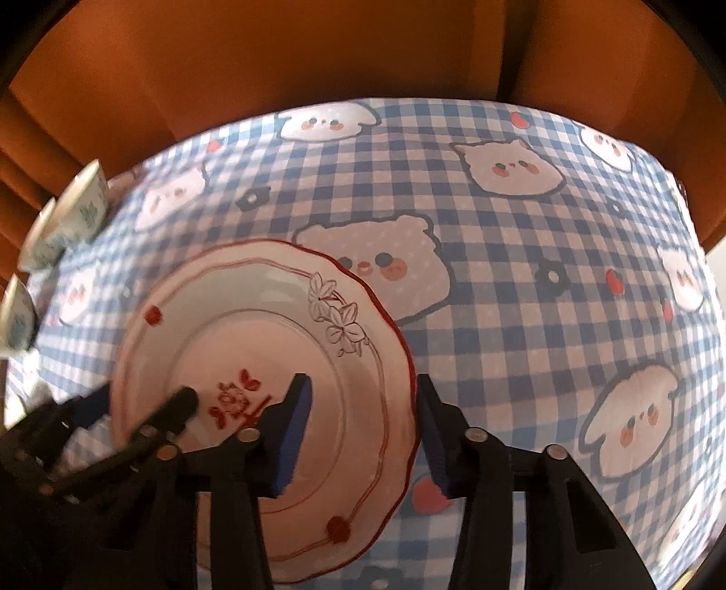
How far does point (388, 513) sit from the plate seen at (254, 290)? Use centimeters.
I get 12.1 cm.

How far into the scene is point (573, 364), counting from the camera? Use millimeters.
Looks like 130 mm.

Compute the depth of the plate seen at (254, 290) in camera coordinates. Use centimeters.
I'd say 13.8 cm.

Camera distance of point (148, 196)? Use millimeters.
Estimated at 237 mm.

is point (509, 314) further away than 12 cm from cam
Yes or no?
Yes.

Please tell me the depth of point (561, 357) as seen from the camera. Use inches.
The camera is 5.2 in from point (561, 357).

